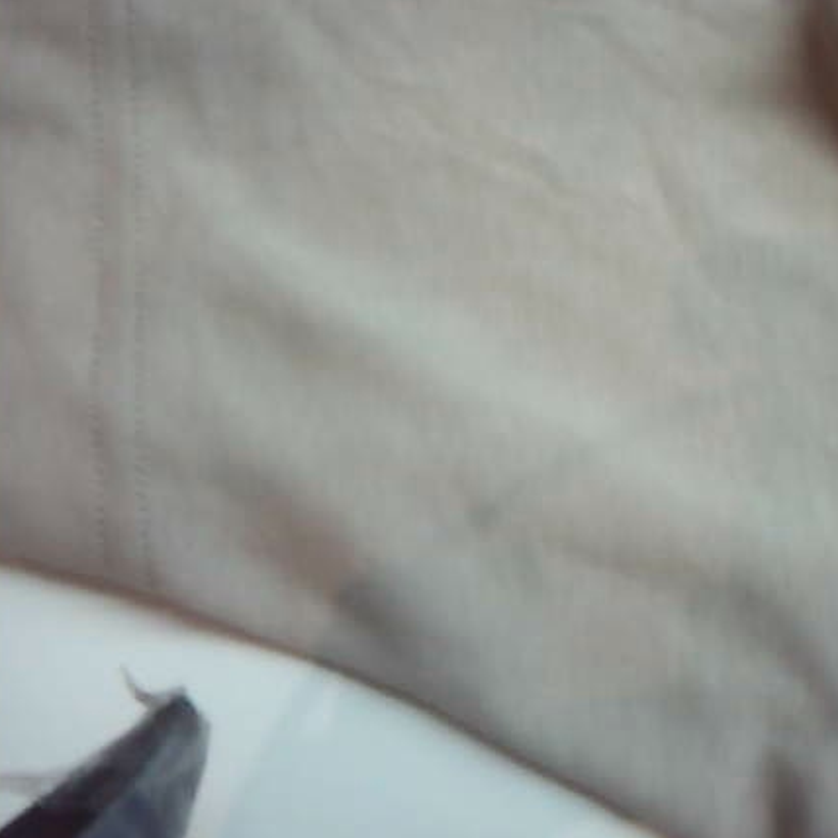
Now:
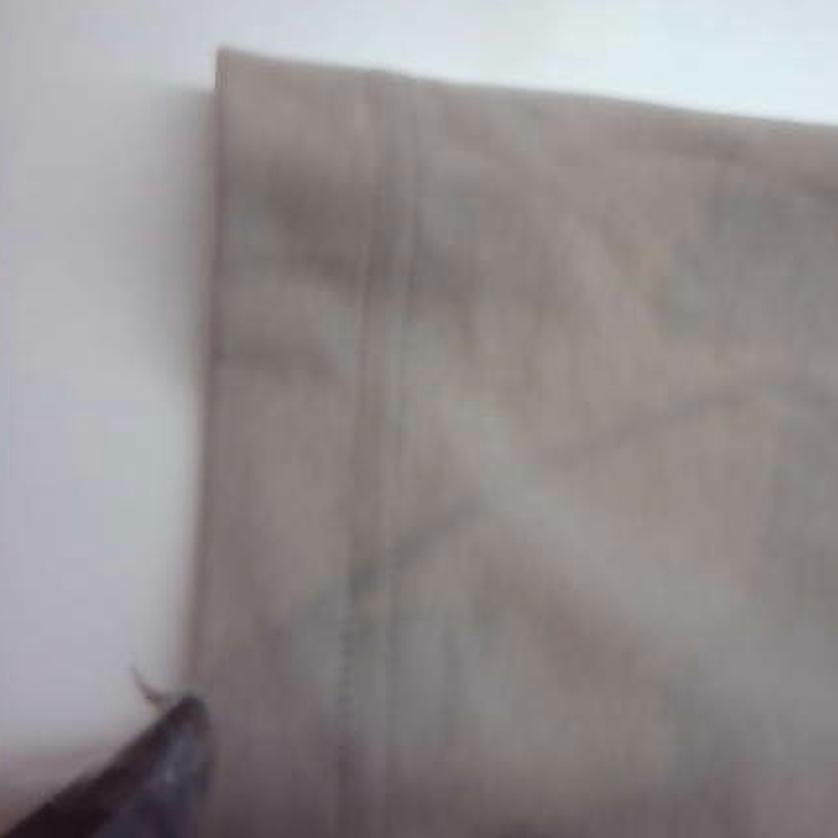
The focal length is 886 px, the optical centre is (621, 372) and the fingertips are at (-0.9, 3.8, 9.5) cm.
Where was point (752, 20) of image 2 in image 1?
out of view
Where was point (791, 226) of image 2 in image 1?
[490, 12]
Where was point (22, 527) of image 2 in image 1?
out of view
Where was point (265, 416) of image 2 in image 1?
[16, 169]
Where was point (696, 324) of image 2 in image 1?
[412, 97]
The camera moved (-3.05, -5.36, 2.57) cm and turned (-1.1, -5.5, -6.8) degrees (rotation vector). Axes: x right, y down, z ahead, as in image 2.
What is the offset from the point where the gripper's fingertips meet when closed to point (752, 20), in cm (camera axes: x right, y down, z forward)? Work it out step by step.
Match in image 1: out of view, so can't triangulate
Depth by eye ~ 16.0 cm
Right of the camera = (x - centre x) * depth / focal length = (752 - 621) * 16.0 / 886 = 2.4 cm
Down from the camera = (y - centre y) * depth / focal length = (20 - 372) * 16.0 / 886 = -6.4 cm
From the fingertips = (right, down, depth) - fingertips = (2.4, -6.4, 16.0) - (-0.9, 3.8, 9.5) = (3.3, -10.2, 6.5) cm
Would closing now pinch that exact spot? no
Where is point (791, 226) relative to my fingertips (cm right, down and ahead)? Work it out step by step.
Match in image 1: (490, 12)
Lens distortion: small
With the camera's turn undone = (490, 12) rotated by (1.1, 5.5, 6.8) degrees = (619, -13)
Shift in y = -13 - 226 = -239 px
Pixels from centre = -13 - 372 = -385 px
Depth = (focal length * move down - pixels from centre * move ahead) / shift = (886 * (-5.36) - (-385) * 2.57) / (-239) = (-4748.96 - (-989.45)) / (-239) = -3759.51 / (-239) = 15.7 cm
Right of the camera = (x - centre x) * depth / focal length = (791 - 621) * 15.7 / 886 = 3.0 cm
Down from the camera = (y - centre y) * depth / focal length = (226 - 372) * 15.7 / 886 = -2.6 cm
From the fingertips = (right, down, depth) - fingertips = (3.0, -2.6, 15.7) - (-0.9, 3.8, 9.5) = (3.9, -6.4, 6.2) cm
Would closing now pinch that exact spot? no
